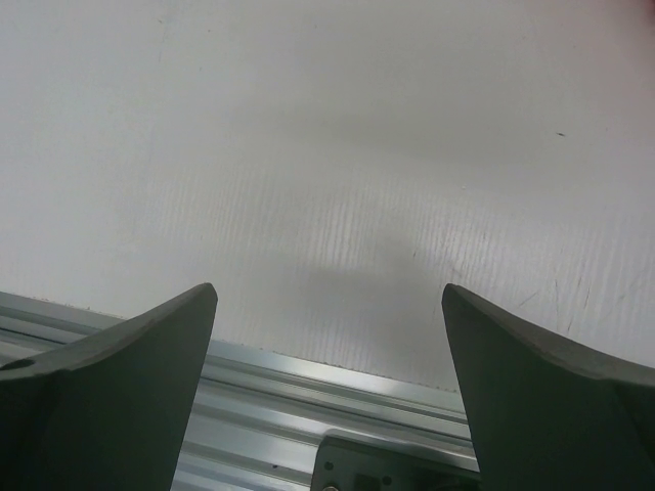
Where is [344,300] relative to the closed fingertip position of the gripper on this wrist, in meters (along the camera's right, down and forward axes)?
(0.012, 0.017, 0.127)

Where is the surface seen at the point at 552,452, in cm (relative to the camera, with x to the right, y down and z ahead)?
(4.3, 3.9, 7.7)

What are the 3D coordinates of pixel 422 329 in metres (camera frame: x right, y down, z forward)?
(0.063, 0.054, 0.270)

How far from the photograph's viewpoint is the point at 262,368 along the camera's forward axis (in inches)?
11.26

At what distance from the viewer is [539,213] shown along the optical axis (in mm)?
259

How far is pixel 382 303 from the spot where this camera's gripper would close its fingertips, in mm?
130

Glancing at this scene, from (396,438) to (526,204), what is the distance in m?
0.180

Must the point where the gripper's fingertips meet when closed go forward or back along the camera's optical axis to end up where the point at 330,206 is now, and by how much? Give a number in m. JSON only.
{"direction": "forward", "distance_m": 0.127}

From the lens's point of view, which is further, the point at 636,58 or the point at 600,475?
the point at 636,58

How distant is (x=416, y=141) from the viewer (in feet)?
0.881

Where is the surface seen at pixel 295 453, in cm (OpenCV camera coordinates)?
(-2.4, 14.4, 28.2)

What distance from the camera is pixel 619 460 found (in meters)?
0.062

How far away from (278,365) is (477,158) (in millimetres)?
197

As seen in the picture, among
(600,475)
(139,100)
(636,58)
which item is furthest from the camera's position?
(139,100)

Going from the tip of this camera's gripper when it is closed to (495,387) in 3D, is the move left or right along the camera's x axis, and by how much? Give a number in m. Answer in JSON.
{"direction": "right", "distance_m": 0.044}

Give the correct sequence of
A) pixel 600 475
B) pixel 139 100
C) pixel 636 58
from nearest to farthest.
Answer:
1. pixel 600 475
2. pixel 636 58
3. pixel 139 100

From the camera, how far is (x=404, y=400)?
0.895 ft

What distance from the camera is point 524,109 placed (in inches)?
10.21

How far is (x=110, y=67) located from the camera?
297 millimetres

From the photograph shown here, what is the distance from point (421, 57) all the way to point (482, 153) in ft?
0.253

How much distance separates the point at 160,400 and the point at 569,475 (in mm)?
94

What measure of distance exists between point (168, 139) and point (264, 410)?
0.687 ft

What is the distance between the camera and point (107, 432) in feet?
0.263

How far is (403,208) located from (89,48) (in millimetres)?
265

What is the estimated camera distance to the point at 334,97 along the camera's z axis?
275mm

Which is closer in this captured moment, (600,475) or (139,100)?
(600,475)

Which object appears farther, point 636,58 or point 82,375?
point 636,58
